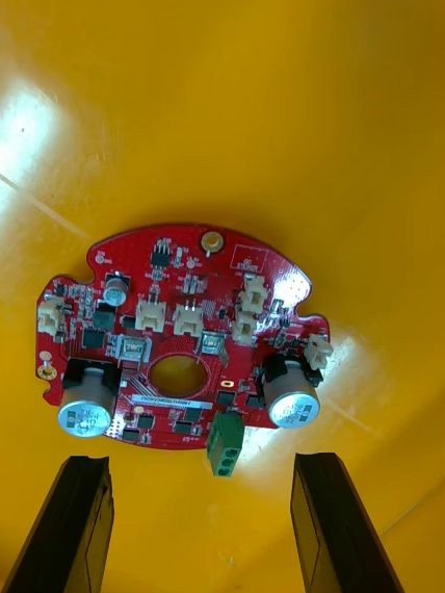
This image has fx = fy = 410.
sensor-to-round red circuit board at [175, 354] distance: 13.2 centimetres.
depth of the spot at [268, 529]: 18.3 centimetres.
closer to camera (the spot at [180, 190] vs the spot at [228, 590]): The spot at [180, 190].
